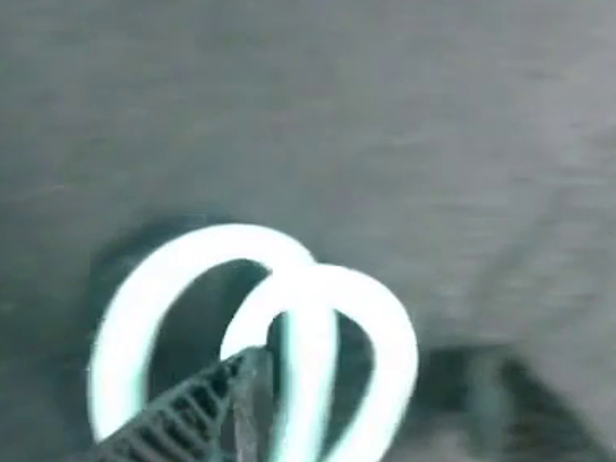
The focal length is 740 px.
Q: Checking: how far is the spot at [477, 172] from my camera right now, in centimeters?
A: 11.0 cm.
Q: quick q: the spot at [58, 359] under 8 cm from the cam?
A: No.
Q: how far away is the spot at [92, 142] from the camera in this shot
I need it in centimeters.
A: 11.3 cm.
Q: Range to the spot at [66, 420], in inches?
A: 5.2 in.
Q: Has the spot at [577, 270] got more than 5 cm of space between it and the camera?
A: Yes.
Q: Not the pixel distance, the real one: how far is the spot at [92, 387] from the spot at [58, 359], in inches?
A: 0.3 in.
